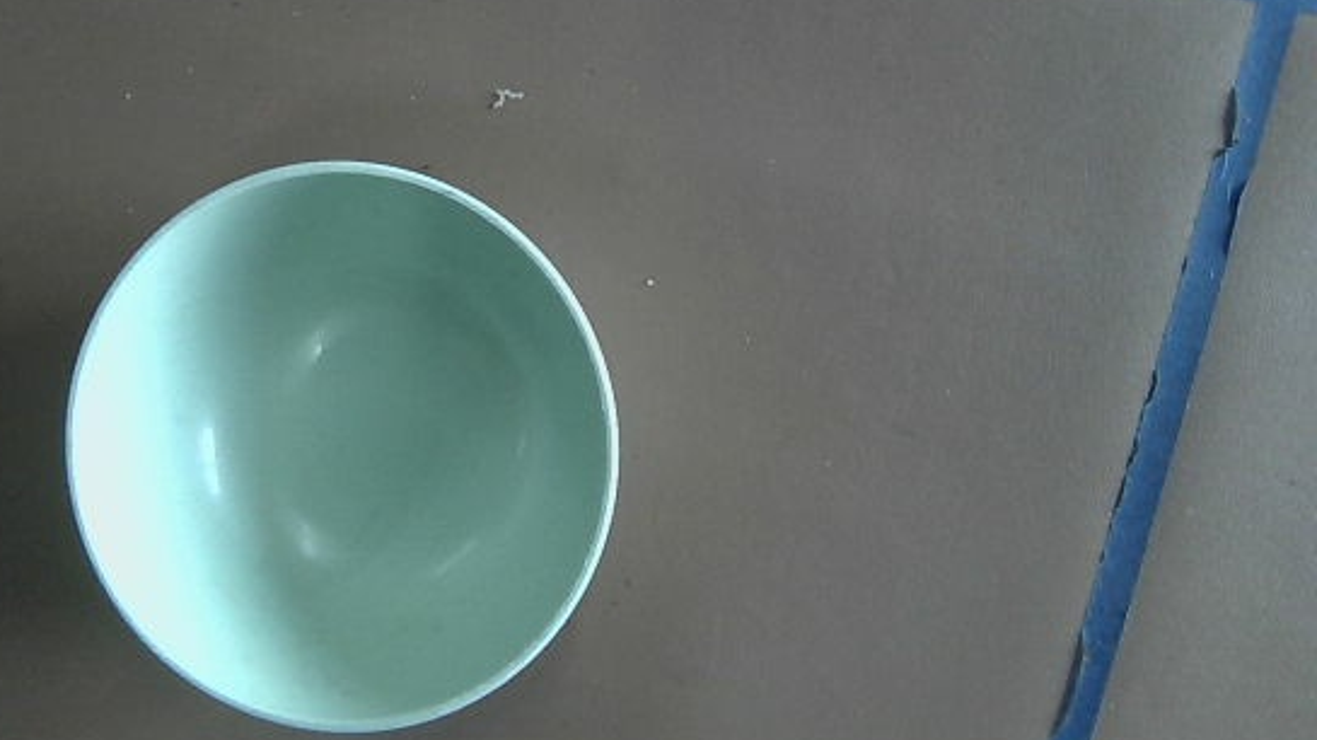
Is the breadth of the pale mint-green round bowl located at x=344, y=446 smaller than 24 cm?
A: Yes
B: No
A
